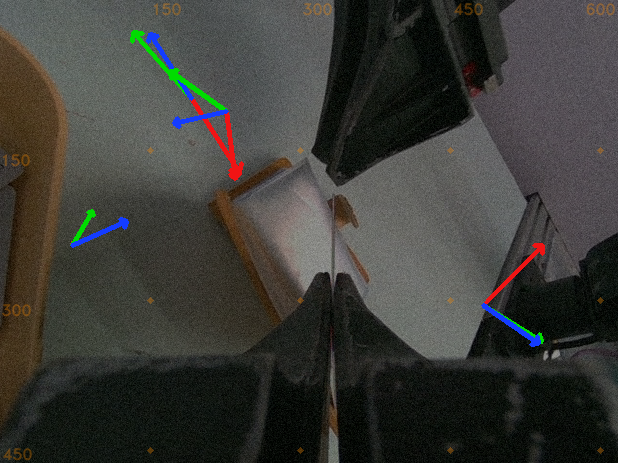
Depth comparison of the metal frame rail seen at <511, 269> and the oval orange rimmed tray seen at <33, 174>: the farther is the metal frame rail.
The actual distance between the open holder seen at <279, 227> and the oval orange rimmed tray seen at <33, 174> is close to 11 centimeters.
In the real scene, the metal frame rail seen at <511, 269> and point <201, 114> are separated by 41 centimeters, point to point.
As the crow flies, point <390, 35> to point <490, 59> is 5 centimeters.
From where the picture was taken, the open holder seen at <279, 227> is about 22 centimeters away.
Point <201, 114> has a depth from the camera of 25 centimeters.
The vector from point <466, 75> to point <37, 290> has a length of 20 centimeters.
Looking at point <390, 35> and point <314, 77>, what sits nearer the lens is point <390, 35>.
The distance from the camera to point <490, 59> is 19 centimeters.
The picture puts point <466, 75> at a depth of 20 centimeters.
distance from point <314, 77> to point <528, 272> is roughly 36 centimeters
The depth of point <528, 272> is 50 centimeters.
